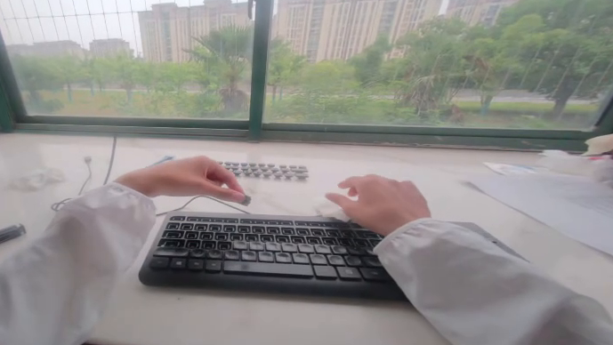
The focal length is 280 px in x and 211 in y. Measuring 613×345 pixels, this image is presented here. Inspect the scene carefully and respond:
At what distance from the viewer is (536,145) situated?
980mm

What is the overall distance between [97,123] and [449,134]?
48.45 inches

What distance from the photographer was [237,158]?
670 mm

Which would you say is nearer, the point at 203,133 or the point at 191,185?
the point at 191,185

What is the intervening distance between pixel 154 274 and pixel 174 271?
21 millimetres

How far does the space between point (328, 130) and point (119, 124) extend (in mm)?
797

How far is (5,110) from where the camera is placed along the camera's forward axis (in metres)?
0.720

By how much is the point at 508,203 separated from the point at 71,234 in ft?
2.216

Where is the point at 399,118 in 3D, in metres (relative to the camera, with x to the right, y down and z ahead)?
(2.020, -1.660, 7.253)

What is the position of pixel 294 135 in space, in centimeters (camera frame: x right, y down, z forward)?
(-4.0, -15.5, 89.2)

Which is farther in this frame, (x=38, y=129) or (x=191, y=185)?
(x=38, y=129)

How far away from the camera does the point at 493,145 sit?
98.8 cm

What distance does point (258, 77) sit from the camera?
29.49 inches

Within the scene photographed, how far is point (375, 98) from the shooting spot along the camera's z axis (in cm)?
515.2

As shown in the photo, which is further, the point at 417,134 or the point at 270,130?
the point at 417,134

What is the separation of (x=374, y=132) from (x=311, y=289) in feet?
2.456

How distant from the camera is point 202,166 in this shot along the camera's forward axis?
31.5cm

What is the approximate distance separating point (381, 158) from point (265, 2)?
587 mm

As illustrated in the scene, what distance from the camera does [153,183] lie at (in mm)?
266

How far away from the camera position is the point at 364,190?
373 mm

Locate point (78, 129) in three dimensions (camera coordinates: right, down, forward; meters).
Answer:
(-0.845, -0.212, 0.835)
